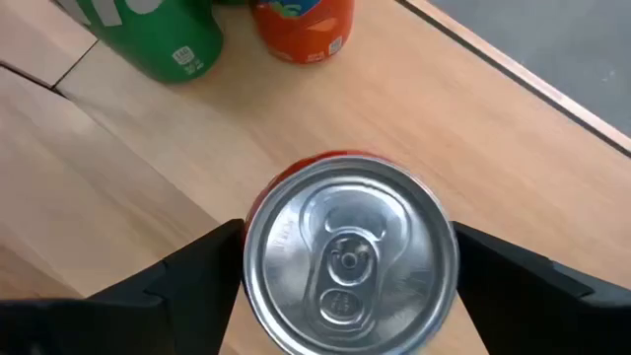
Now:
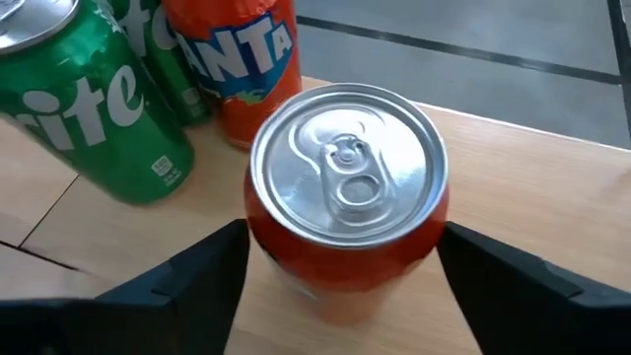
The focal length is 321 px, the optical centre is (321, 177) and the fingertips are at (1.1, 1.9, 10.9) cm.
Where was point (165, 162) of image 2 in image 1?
[186, 52]
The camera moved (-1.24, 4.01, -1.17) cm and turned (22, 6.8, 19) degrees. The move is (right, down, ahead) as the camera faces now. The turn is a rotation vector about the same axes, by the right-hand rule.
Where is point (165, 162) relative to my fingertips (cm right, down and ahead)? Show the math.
Match in image 1: (186, 52)
Lens distortion: small
With the camera's turn undone = (186, 52) rotated by (-22, -6.8, -19) degrees = (132, 232)
Shift in y = 232 - 162 = 70 px
Pixels from centre = 232 - 177 = 55 px
Depth = (focal length * move down - pixels from centre * move ahead) / shift = (321 * 4.01 - 55 * (-1.17)) / 70 = (1287.21 - (-64.35)) / 70 = 1351.56 / 70 = 19.3 cm
Right of the camera = (x - centre x) * depth / focal length = (165 - 321) * 19.3 / 321 = -9.4 cm
Down from the camera = (y - centre y) * depth / focal length = (162 - 177) * 19.3 / 321 = -0.9 cm
Offset = (right, down, depth) - fingertips = (-9.4, -0.9, 19.3) - (1.1, 1.9, 10.9) = (-10.5, -2.8, 8.4) cm
Is that point where the fingertips would close? no
